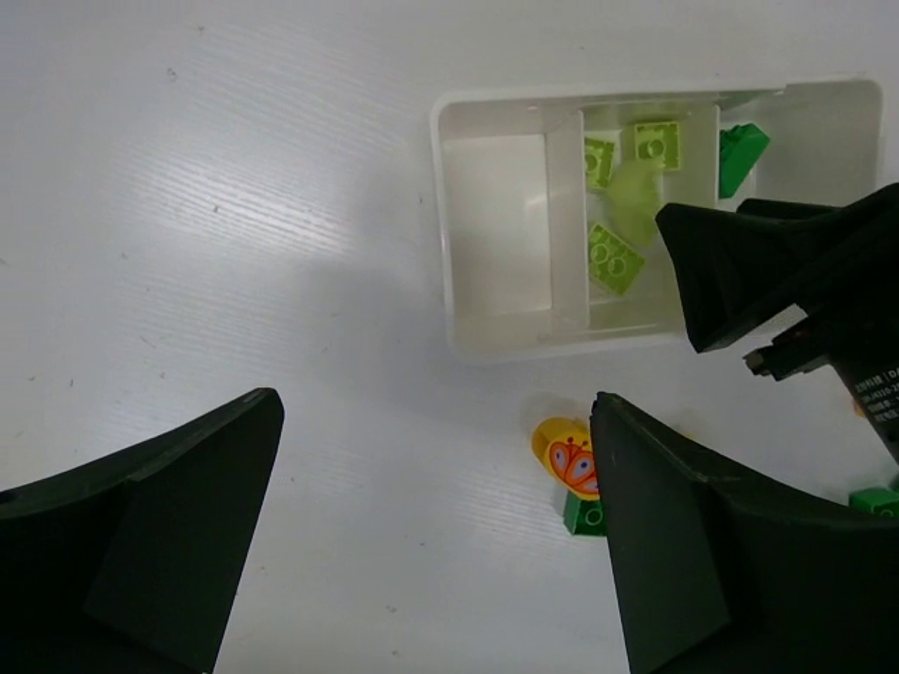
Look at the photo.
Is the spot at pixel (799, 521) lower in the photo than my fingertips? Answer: Yes.
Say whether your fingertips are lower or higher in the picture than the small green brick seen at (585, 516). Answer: Higher.
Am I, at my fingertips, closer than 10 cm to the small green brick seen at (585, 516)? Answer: No.
